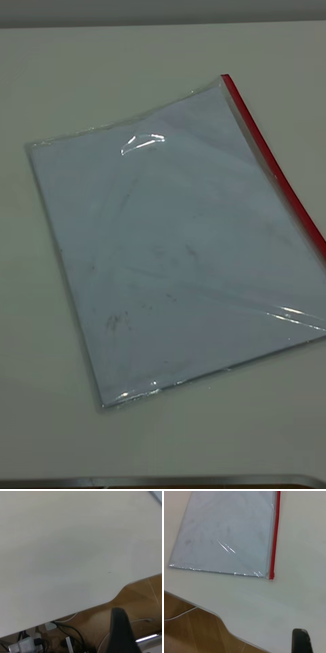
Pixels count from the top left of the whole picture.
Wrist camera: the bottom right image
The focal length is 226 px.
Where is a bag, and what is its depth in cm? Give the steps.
Position in the image: (230, 532)
Endpoints: (180, 527), (276, 535)
Apparent span = √((276 − 180)² + (535 − 527)²) = 96 px
True span ≈ 23.3 cm
Distance from the camera = focal length × true span ÷ apparent span = 226 × 23.3 ÷ 96 = 54.9 cm
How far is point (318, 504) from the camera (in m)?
0.59
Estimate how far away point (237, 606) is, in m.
0.47
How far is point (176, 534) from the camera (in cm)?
54.3
